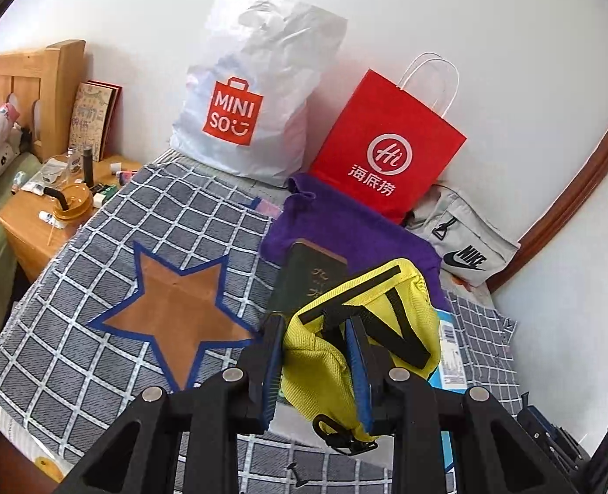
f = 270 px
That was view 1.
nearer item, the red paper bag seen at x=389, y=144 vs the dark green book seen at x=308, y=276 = The dark green book
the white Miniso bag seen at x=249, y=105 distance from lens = 13.8 inches
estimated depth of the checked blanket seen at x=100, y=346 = 7.8 inches
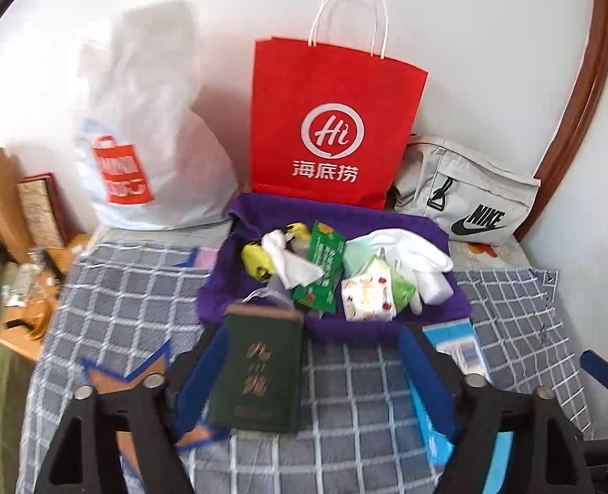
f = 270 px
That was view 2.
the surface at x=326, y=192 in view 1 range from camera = 20.4 inches
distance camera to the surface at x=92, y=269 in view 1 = 9.4 inches
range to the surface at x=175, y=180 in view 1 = 15.3 inches
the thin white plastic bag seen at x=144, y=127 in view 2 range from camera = 9.3 inches
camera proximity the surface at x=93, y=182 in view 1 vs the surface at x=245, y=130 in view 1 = The surface at x=245, y=130 in view 1
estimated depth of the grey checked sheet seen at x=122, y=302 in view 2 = 11.5 inches
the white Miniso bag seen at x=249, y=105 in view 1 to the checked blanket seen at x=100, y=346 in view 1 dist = 14.2 inches
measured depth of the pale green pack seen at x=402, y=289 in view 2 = 12.6 inches
